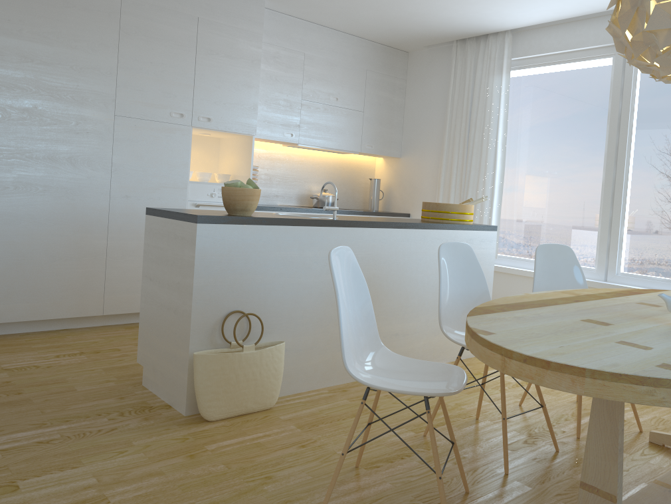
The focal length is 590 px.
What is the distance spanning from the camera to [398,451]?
2604mm

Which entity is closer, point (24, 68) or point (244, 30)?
point (24, 68)

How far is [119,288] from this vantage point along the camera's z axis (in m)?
4.38

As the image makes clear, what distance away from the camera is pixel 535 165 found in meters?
5.28

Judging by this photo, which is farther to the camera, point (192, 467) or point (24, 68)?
point (24, 68)

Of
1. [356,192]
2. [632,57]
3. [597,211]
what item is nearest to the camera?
[632,57]

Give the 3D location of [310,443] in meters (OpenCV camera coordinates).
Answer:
(-0.11, 0.83, 2.62)

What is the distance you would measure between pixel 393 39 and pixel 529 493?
15.3 ft

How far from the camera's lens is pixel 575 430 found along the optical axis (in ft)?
9.84

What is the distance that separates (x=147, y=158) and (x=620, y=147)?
12.2ft

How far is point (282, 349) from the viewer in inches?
118

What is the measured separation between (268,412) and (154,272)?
93 cm

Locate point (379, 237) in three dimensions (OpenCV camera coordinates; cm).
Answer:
(26, -9, 352)

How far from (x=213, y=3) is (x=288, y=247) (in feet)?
8.32

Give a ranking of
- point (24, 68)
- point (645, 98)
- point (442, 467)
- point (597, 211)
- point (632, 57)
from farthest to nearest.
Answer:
point (597, 211) → point (645, 98) → point (24, 68) → point (442, 467) → point (632, 57)

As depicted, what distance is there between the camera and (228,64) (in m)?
4.71

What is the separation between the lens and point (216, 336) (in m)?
2.88

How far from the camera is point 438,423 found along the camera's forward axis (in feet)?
9.73

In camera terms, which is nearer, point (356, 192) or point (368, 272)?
point (368, 272)

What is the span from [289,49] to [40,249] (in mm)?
2751

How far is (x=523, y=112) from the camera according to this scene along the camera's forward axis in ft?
17.6

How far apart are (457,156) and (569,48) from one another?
4.58ft

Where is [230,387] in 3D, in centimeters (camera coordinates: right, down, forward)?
(-49, 63, 280)
